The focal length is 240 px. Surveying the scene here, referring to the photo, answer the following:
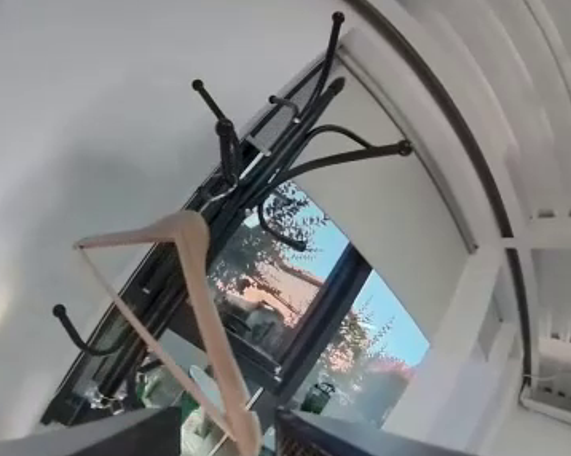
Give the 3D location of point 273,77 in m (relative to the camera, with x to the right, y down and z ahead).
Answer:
(-0.020, -0.485, 0.757)

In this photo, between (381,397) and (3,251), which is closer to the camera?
(3,251)

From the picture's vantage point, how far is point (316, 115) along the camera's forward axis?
0.46m

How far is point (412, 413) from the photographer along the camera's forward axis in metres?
1.12

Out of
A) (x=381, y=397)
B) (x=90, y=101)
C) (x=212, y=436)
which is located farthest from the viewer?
(x=381, y=397)

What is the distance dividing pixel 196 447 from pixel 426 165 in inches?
80.23

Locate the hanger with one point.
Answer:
[177, 295]

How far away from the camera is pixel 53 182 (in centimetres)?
41.9

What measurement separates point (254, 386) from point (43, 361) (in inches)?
33.07

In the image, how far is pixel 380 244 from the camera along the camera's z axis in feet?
3.75

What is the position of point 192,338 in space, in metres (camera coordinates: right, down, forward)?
(-0.333, 0.399, 0.764)

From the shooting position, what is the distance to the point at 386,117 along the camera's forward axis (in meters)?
1.32

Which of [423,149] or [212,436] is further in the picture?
[423,149]

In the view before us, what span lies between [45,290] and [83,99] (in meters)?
0.50

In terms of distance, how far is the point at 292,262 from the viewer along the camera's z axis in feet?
3.65

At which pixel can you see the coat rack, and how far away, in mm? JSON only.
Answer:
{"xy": [311, 133], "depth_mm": 459}

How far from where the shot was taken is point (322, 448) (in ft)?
0.20

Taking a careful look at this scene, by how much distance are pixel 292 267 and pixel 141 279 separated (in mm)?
862

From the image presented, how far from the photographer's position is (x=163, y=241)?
273mm
